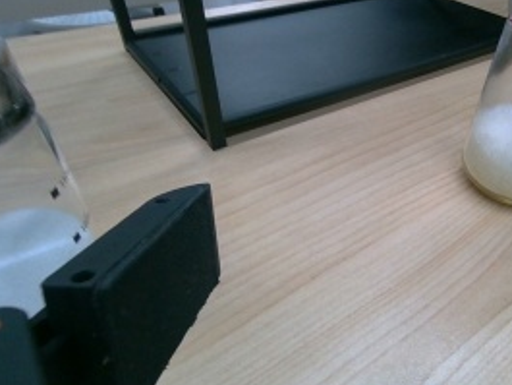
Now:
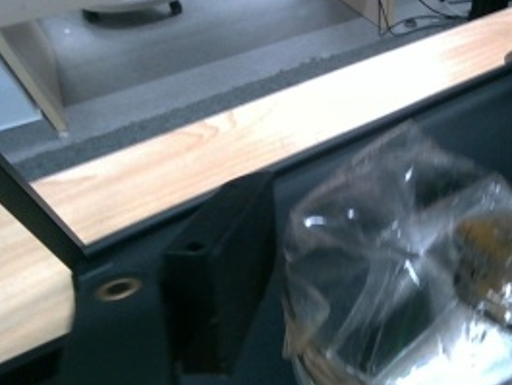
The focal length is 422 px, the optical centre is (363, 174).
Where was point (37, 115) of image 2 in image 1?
out of view
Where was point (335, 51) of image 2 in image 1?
hidden
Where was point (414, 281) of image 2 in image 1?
out of view
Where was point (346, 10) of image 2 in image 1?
hidden
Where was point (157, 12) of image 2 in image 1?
hidden
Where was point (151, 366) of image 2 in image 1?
on the gripper
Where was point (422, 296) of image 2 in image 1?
out of view
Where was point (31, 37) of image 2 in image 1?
out of view
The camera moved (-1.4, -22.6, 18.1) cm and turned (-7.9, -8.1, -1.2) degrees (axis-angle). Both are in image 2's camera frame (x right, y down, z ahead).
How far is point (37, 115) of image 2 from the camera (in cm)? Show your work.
Same point in image 1: out of view, so can't triangulate
Depth by eye ≈ 129.4 cm
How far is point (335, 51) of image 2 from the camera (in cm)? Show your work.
Same point in image 1: hidden, so can't triangulate
Depth by eye ≈ 166.2 cm
